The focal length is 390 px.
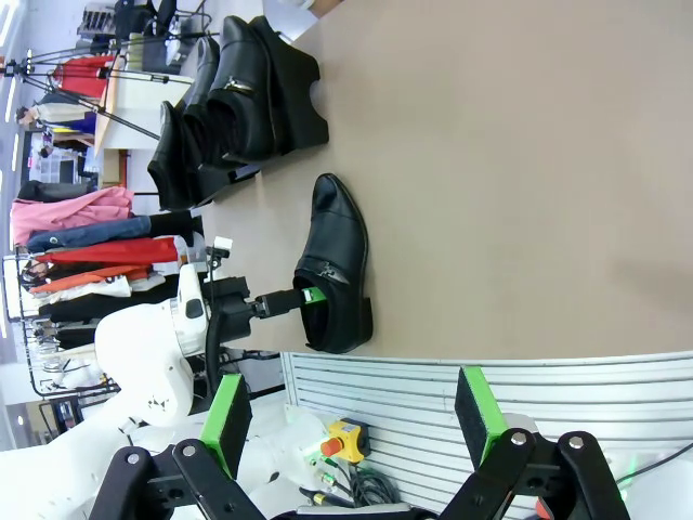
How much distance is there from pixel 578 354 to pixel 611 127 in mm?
246

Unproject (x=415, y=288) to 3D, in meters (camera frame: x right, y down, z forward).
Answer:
(0.095, 0.027, 0.535)

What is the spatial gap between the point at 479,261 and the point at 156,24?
13.018ft

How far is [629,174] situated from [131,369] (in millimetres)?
632

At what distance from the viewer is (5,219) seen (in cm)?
394.2

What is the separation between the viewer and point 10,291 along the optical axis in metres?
3.69

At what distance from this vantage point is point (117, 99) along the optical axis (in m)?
2.54

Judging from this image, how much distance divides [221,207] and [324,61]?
1.536 feet

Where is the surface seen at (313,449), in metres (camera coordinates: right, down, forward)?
(-0.076, 0.424, 0.862)

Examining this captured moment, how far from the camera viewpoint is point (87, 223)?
178.9 centimetres

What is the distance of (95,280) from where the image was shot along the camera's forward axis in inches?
65.96

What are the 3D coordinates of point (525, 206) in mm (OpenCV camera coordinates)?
(201, -70, 407)

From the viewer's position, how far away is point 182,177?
0.85 metres

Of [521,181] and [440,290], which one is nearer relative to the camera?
[521,181]

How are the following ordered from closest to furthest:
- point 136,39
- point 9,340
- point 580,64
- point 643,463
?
point 580,64, point 643,463, point 136,39, point 9,340

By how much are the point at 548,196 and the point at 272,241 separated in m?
0.54

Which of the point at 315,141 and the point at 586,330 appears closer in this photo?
the point at 586,330

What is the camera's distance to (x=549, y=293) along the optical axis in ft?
1.30

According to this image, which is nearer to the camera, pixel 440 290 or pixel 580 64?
pixel 580 64

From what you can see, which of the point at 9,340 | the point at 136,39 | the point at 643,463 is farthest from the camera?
the point at 9,340

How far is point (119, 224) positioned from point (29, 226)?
51.9 centimetres

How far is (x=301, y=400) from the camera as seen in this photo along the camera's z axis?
101.1cm

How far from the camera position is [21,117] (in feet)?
9.90
